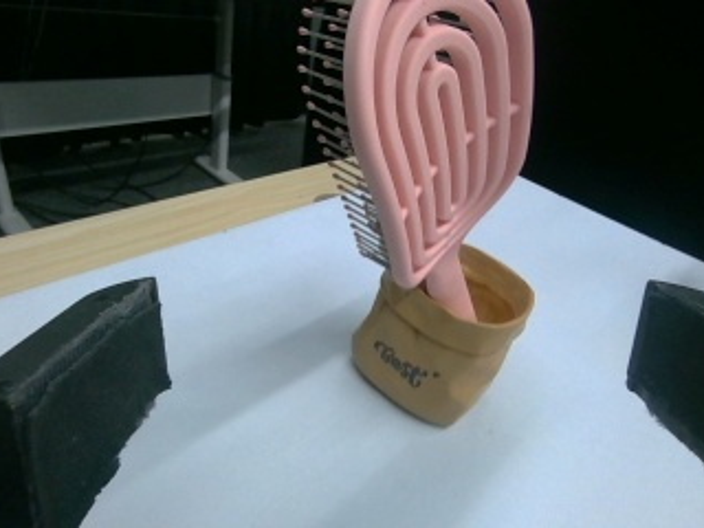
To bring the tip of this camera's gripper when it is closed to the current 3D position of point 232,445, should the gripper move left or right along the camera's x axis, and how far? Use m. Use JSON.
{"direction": "left", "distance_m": 0.069}

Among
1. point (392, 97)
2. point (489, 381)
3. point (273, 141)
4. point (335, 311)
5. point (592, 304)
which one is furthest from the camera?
point (273, 141)

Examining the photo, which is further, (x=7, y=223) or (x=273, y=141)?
(x=273, y=141)

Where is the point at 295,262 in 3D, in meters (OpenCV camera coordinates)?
(-0.043, -0.001, 0.365)

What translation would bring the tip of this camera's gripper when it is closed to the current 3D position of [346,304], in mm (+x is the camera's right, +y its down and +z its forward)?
(-14, 21, 222)

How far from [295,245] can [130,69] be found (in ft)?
4.893

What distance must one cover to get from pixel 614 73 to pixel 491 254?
0.870m

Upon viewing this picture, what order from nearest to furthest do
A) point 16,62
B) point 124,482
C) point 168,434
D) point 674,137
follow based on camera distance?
point 124,482 → point 168,434 → point 674,137 → point 16,62

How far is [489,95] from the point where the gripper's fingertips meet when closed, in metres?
0.082

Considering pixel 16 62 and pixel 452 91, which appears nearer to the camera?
pixel 452 91

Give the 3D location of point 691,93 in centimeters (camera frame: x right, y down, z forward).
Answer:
(70.7, -35.4, 98.2)

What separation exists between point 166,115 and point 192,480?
169.1cm

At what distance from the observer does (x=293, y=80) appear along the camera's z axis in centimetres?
232.9

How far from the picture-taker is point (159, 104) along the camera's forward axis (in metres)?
1.640

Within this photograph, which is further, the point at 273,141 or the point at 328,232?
the point at 273,141

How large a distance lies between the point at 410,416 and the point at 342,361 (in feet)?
0.171

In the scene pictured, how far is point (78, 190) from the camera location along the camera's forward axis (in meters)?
1.632

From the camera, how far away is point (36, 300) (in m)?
0.285

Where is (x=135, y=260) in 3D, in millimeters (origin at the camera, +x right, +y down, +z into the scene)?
(-152, -2, 334)

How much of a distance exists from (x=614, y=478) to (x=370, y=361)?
14.8 cm

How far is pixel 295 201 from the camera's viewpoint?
48.9 cm

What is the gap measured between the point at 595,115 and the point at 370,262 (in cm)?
96.6

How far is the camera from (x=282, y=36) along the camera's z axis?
2.152 meters

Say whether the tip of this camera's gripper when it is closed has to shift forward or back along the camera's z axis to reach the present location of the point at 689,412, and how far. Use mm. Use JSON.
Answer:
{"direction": "back", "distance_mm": 37}

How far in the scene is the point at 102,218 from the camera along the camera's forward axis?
15.92 inches

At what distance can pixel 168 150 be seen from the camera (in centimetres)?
199.6

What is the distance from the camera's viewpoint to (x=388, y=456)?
24.3 centimetres
